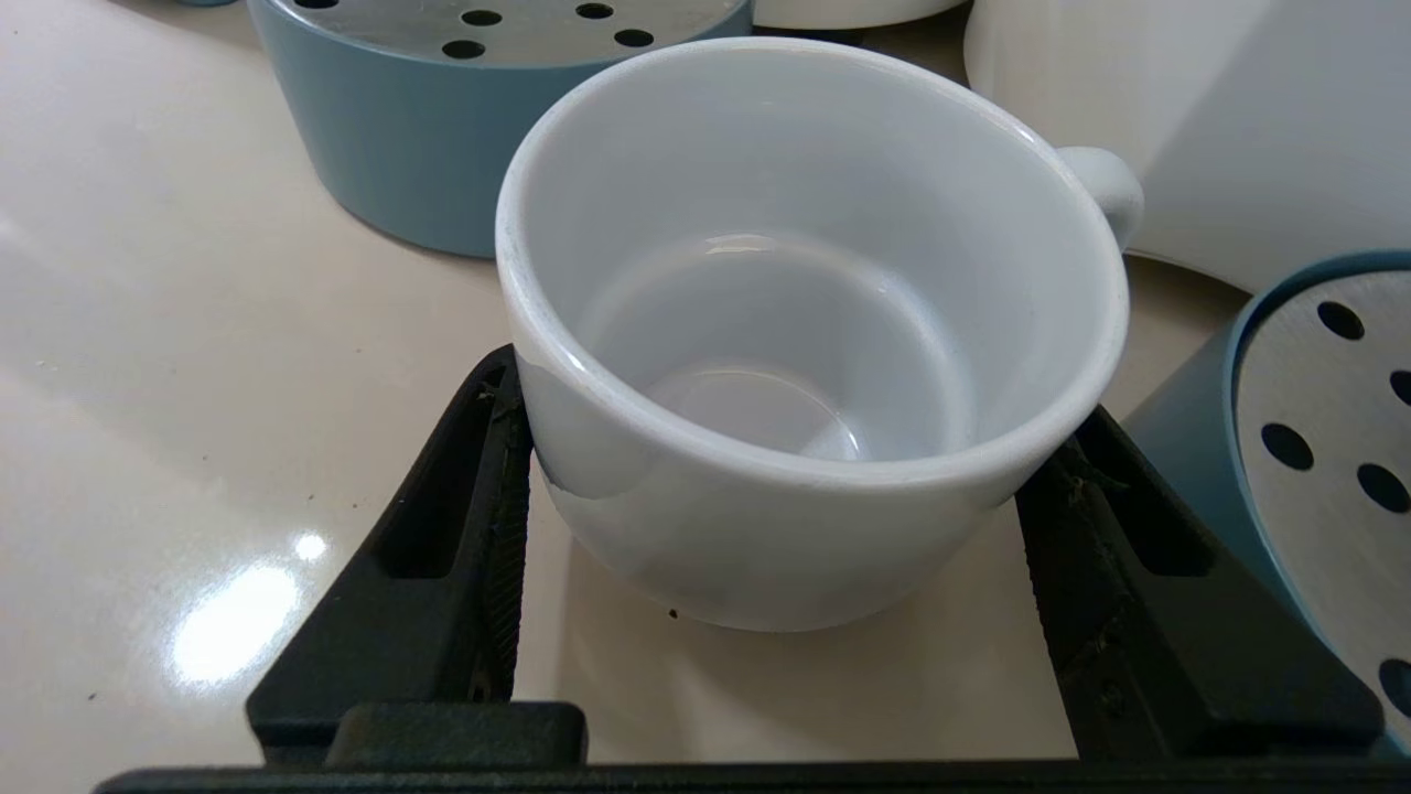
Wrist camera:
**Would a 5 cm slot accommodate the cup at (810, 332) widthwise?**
no

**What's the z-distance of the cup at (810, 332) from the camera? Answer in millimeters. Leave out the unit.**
135

